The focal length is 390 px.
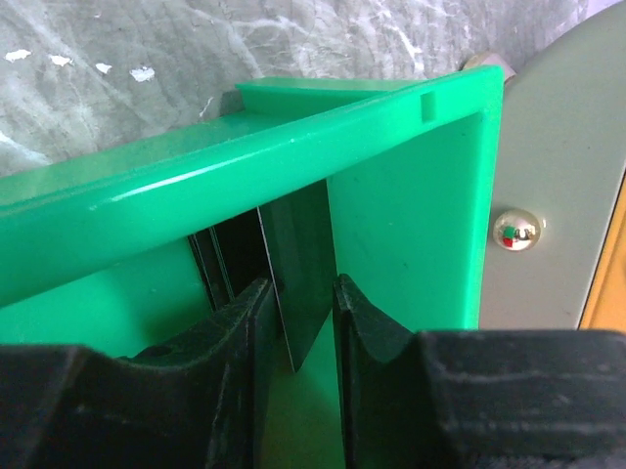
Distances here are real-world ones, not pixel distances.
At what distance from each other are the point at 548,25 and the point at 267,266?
0.292 m

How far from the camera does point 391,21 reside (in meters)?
0.180

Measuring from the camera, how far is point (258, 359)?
3.95 inches

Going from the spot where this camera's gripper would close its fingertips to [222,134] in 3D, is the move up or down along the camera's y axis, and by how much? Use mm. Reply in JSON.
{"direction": "up", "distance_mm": 45}

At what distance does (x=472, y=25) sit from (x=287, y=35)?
0.448 ft

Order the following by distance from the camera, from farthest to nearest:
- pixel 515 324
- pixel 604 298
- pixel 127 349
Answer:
pixel 515 324 > pixel 604 298 > pixel 127 349

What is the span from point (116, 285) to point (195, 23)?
9.0 cm

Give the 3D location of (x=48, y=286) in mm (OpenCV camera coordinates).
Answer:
(-35, 7, 49)

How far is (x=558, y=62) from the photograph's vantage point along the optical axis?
0.579 ft

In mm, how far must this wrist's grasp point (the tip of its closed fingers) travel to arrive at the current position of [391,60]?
115

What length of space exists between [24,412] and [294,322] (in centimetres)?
13.9

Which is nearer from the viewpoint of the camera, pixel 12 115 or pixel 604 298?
pixel 12 115

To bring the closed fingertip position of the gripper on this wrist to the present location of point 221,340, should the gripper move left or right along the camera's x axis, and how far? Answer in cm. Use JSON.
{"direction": "left", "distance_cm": 1.7}

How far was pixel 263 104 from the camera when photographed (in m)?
0.128

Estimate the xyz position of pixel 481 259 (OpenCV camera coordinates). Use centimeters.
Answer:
(5.3, 0.9, 12.7)

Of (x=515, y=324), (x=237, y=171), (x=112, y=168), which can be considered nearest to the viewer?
(x=237, y=171)

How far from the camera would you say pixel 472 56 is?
23.2cm

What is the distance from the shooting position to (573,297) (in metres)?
0.195

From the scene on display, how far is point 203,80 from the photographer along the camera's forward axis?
130 millimetres

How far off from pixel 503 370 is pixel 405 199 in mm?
96

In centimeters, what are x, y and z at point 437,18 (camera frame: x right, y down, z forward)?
(6.2, -11.3, 20.1)

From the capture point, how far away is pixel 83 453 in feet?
0.107

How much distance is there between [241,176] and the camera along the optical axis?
0.061m

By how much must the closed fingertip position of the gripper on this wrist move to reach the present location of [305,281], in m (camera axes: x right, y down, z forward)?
(-0.003, 0.004, 0.014)

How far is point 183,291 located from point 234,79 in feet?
0.264

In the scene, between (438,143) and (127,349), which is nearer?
(438,143)

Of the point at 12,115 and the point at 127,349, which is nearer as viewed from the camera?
the point at 12,115
